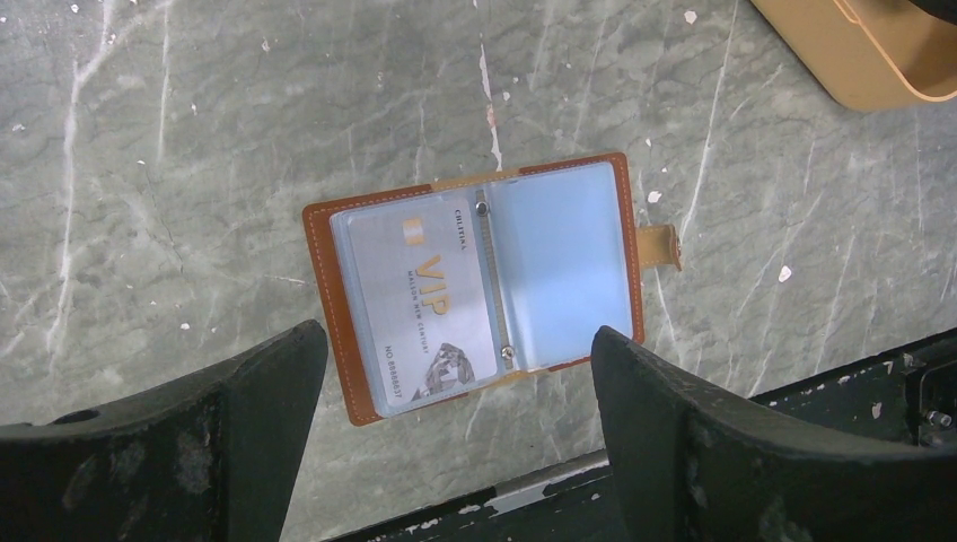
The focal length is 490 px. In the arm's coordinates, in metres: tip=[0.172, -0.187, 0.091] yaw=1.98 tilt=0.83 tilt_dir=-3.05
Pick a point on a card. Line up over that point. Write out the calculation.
Card: at (413, 239)
Where the gripper would land: (412, 296)
Gap right in the picture ≈ 0.000 m
Gap up in the picture ≈ 0.026 m
Picture right, in the arm's axes = (cos(yaw), sin(yaw)) = (cos(1.98), sin(1.98)) = (-0.398, 0.917)
Picture up, in the arm's axes = (-sin(yaw), cos(yaw)) = (-0.917, -0.398)
Move = gap right * picture right + gap up * picture up = 0.000 * (-0.398, 0.917) + 0.026 * (-0.917, -0.398) = (-0.024, -0.010) m
Target = tip + move = (0.172, -0.187) + (-0.024, -0.010) = (0.148, -0.197) m
Distance to move = sqrt((-0.024)^2 + (-0.010)^2) = 0.026 m
Already lined up (within 0.02 m)? 0.026 >= 0.02, so no
